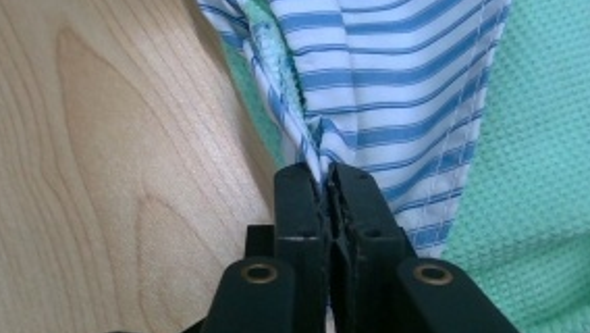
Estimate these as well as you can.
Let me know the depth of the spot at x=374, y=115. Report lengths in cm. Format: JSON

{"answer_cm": 10.7}

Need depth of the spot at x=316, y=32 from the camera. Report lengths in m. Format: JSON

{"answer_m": 0.104}

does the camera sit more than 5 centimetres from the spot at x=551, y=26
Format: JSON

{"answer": true}

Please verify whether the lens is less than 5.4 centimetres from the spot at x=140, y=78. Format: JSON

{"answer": false}

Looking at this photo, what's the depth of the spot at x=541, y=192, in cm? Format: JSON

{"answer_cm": 12.1}

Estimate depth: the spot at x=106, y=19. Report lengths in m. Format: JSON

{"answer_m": 0.132}

